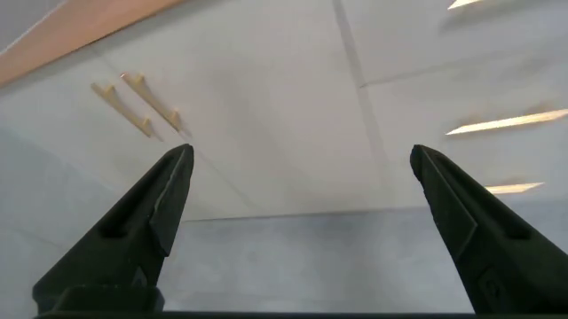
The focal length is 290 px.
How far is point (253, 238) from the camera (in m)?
1.07
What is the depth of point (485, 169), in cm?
57.4
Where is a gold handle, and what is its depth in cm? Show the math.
Pixel: (107, 93)
Opposite edges: (104, 89), (151, 131)
Apparent size = sqrt((151 - 104)^2 + (131 - 89)^2) = 63 px
Physical size ≈ 12.1 cm
Depth = focal length * physical size / apparent size = 290 * 12.1 / 63 = 55.7 cm
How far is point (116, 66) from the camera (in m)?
0.51
